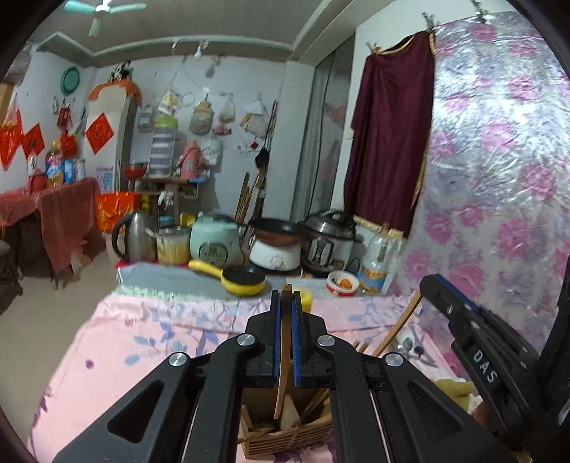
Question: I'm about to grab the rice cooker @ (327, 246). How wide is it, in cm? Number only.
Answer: 22.6

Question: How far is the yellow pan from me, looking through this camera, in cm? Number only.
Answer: 70.6

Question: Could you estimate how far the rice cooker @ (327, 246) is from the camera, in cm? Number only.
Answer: 92.4

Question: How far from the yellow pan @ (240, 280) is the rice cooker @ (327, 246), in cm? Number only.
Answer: 40.7

